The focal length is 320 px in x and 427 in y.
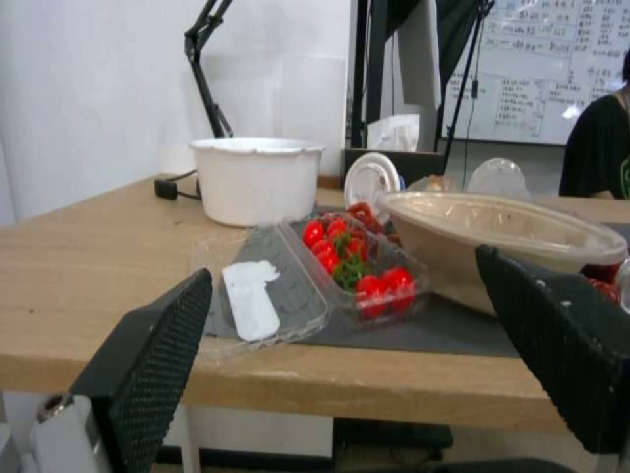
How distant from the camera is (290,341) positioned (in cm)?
23.6

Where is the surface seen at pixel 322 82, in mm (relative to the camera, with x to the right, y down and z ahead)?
(14, -273, 727)

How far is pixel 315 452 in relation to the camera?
39.74 inches

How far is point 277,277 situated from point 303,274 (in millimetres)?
35

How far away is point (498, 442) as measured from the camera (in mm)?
1159

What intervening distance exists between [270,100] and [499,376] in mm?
703

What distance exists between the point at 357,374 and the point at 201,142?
0.447m

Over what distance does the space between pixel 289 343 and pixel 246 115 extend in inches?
25.71

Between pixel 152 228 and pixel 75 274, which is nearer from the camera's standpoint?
pixel 75 274

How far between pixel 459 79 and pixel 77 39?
2.384 meters

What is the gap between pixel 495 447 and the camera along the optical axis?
1.141 m

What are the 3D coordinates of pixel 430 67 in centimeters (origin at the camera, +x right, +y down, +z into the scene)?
(43.3, -49.3, 120.1)

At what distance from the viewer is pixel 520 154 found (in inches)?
107.22

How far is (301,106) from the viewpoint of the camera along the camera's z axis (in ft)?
2.435

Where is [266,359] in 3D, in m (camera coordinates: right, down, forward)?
(-0.034, 0.061, 0.221)

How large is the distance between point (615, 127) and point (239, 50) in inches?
74.53

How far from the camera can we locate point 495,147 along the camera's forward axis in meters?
2.734

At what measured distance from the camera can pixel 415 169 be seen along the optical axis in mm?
707

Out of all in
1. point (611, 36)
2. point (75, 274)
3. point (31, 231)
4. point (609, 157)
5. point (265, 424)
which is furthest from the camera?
point (611, 36)

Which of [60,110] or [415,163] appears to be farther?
[60,110]

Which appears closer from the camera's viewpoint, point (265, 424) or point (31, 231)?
point (31, 231)

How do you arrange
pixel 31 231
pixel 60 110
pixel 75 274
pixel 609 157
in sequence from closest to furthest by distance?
pixel 75 274 < pixel 31 231 < pixel 60 110 < pixel 609 157

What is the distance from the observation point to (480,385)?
0.682ft
